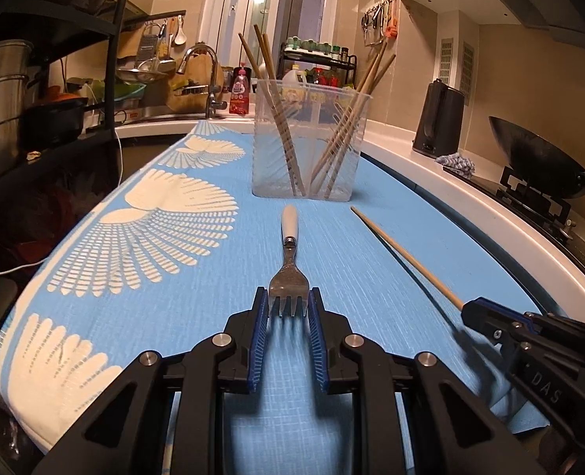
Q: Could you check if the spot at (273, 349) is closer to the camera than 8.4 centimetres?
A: No.
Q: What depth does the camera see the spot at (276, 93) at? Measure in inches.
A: Approximately 9.9 inches.
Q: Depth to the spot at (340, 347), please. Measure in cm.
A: Approximately 8.0 centimetres.
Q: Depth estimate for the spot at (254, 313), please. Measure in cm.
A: Approximately 10.1 centimetres.
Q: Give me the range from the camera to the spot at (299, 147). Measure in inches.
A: Approximately 11.6 inches.
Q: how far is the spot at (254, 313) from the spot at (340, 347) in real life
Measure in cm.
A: Approximately 4.0 centimetres.
